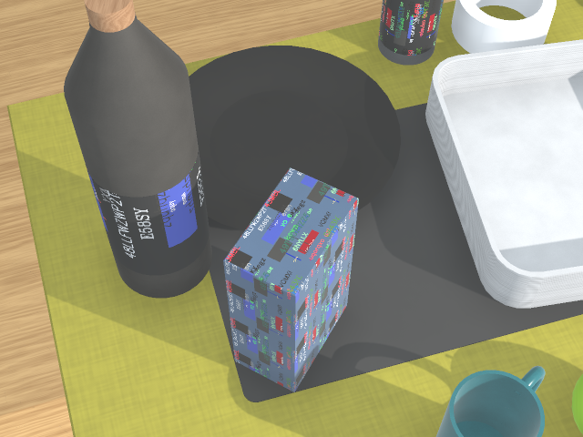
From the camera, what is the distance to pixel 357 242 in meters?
0.830

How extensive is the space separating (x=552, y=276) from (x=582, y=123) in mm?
231

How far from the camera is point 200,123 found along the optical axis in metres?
0.901

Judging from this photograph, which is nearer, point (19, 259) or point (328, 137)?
point (328, 137)

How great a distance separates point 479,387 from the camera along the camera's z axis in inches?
26.46

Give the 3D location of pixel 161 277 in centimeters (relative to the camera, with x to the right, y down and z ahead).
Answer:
(-11.2, 5.1, 76.6)

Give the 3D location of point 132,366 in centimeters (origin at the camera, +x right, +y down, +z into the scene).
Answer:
(-13.6, 12.6, 76.0)

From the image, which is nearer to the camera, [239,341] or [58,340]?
[239,341]

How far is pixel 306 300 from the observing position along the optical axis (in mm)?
644

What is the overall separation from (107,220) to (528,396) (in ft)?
1.161

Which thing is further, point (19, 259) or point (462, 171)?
point (19, 259)

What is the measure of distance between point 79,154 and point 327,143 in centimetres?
24.8

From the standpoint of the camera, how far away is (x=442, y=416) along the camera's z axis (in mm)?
735

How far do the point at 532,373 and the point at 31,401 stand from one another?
4.175 feet

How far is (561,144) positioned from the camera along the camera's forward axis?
893mm

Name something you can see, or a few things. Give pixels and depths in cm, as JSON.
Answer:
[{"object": "mug", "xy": [496, 406], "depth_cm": 69.6}, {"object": "box", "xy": [291, 277], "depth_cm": 61.7}]

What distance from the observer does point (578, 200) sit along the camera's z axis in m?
0.854

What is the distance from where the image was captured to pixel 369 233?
2.741 ft
